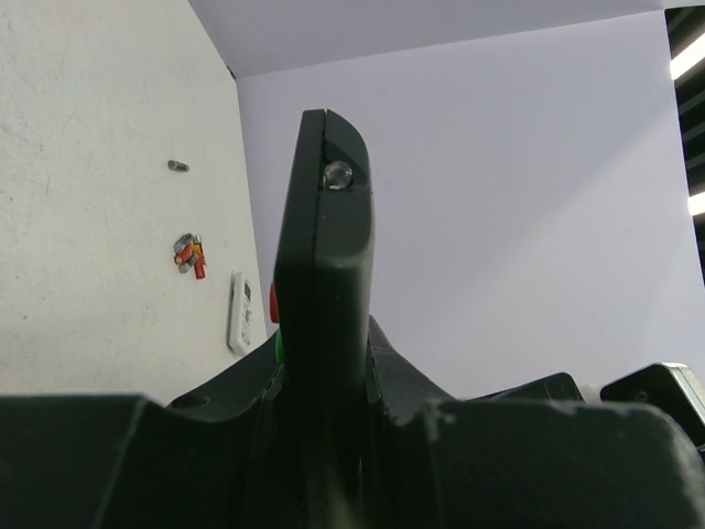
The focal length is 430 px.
Prompt: closest to cam between the remote @ [322, 220] and the point at [436, 53]?
Response: the remote @ [322, 220]

Prompt: closest to cam between the point at [39, 300] and the point at [551, 395]?
Response: the point at [551, 395]

Prompt: closest to cam between the point at [334, 261] and the point at [175, 279]?
Response: the point at [334, 261]

Prompt: closest to cam between the point at [201, 335] and the point at [260, 76]?
Response: the point at [201, 335]

Prompt: What distance is there between the point at [175, 279] and the remote @ [322, 220]?
Response: around 45.7 centimeters

Prompt: Determine the distance from the point at [334, 261] to the point at [201, 335].
Response: around 50.6 centimeters

Prompt: Q: distance between the point at [436, 53] and the point at [39, 300]?
Response: around 89.9 centimeters

